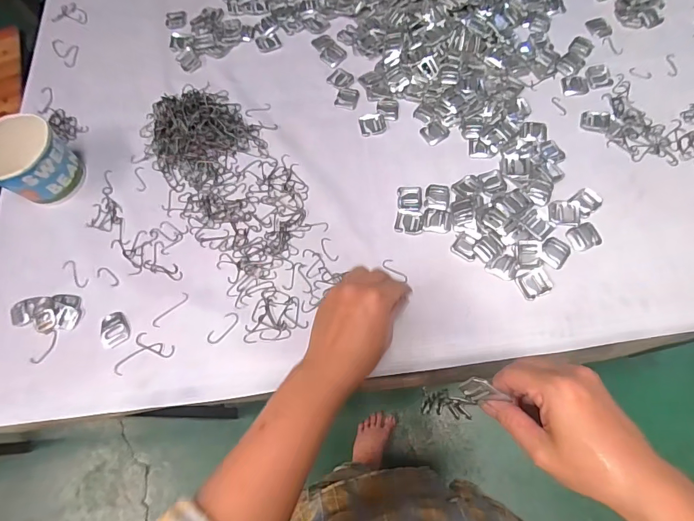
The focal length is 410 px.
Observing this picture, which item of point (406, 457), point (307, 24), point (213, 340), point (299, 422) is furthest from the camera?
point (406, 457)

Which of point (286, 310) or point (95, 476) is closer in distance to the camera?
point (286, 310)

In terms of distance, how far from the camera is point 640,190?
0.48 m

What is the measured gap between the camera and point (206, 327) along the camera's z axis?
1.555 feet

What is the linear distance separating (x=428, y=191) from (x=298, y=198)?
166mm

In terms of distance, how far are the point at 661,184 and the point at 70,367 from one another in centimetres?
73.3

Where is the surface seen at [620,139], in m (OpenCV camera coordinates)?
(0.358, -0.157, 0.508)

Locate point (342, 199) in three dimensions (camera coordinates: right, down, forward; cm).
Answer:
(-0.4, -7.8, 52.3)

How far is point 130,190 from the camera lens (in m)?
0.55

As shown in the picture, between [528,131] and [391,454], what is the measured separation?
908 millimetres

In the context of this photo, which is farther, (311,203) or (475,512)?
(311,203)

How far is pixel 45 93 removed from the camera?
2.056 ft

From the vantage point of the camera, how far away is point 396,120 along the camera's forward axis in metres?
0.56

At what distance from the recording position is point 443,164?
1.728ft

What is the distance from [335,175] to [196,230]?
0.622 ft

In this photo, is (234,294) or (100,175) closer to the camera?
(234,294)

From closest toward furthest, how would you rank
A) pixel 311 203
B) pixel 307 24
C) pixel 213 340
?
pixel 213 340 < pixel 311 203 < pixel 307 24

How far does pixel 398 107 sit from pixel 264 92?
19.5 cm

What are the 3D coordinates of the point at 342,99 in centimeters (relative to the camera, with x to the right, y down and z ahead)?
(-0.4, -22.7, 57.6)

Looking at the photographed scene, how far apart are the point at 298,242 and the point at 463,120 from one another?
276 mm

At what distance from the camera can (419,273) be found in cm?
48.0

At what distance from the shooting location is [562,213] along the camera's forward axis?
1.581 ft

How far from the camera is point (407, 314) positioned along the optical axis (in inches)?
18.18
